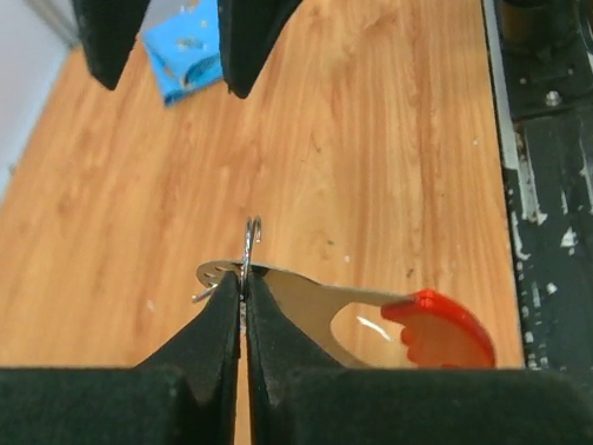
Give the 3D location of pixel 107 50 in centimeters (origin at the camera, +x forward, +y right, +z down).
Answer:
(16.7, -6.5, -5.9)

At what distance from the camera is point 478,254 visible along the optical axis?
1.446 ft

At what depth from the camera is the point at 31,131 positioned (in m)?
0.858

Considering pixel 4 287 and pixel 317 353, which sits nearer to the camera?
pixel 317 353

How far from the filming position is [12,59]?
82.6cm

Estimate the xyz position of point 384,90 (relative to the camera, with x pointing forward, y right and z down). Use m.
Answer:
(0.574, 0.096, -0.147)

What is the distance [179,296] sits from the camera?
53.1 centimetres

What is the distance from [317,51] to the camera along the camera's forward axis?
64.9 centimetres

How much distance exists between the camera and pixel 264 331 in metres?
0.096

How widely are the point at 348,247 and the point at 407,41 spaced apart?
0.888 feet

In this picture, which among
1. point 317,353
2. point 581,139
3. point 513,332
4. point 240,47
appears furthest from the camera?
point 581,139

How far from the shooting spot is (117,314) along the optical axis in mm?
550

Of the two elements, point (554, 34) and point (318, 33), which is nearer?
point (554, 34)

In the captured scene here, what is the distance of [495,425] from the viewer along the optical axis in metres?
0.033

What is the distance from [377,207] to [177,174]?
267 mm

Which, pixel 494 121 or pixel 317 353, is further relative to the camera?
pixel 494 121

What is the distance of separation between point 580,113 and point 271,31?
1.360 ft

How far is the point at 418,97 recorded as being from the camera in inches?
21.67

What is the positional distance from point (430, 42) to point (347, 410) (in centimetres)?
60.9

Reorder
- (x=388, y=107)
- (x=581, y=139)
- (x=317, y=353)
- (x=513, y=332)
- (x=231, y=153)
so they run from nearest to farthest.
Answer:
(x=317, y=353), (x=513, y=332), (x=581, y=139), (x=388, y=107), (x=231, y=153)

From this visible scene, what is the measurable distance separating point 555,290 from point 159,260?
0.387 meters

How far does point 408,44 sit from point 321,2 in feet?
0.558

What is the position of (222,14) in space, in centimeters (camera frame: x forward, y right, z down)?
(13.9, -2.1, -5.8)
